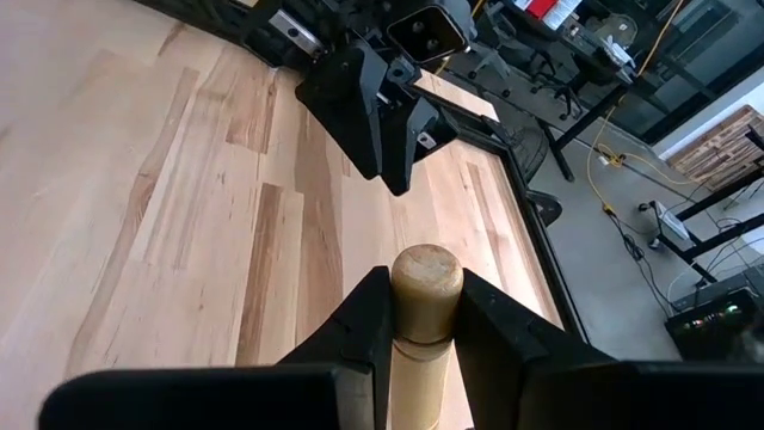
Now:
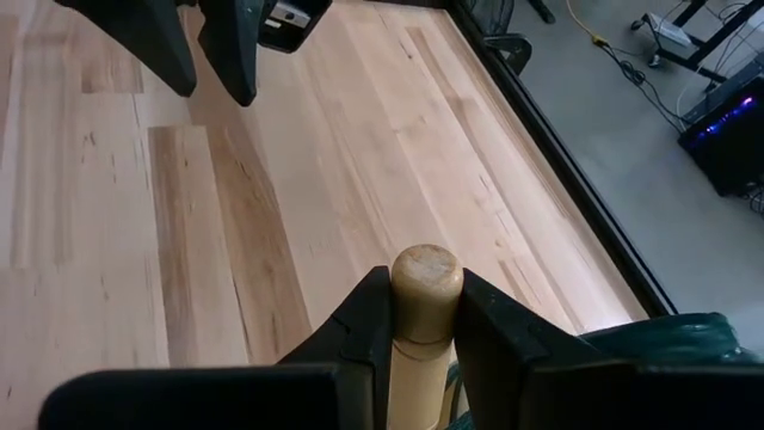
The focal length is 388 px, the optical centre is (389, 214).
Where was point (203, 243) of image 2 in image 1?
[280, 288]
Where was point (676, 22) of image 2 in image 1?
[678, 215]
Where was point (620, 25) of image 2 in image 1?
[629, 203]
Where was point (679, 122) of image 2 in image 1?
[668, 307]
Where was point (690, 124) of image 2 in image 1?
[678, 312]
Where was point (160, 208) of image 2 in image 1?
[256, 249]
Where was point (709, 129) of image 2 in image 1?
[695, 322]
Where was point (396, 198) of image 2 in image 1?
hidden
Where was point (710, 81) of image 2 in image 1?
[702, 278]
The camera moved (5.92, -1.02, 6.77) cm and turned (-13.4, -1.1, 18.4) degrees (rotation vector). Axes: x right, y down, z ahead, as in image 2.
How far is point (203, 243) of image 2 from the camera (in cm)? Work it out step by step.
Same point in image 1: (280, 288)
Lens distortion: small
Corrected for the turn = (280, 288) rotated by (13.4, 1.1, -18.4) degrees = (304, 226)
Shift in x = 304 − 203 = 101 px
Pixels from centre = 304 − 389 = -85 px
Depth = (focal length × move right − pixels from centre × move ahead) / shift = (388 × 5.92 − (-85) × 6.77) / 101 = (2296.96 − (-575.45)) / 101 = 2872.41 / 101 = 28.4 cm
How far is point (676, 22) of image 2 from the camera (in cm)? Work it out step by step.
Same point in image 1: (678, 215)
Lens distortion: small
Corrected for the turn = (678, 215) rotated by (13.4, 1.1, -18.4) degrees = (676, 23)
Shift in y = 23 − 22 = 1 px, too small to triangulate
Depth ≈ 323.5 cm
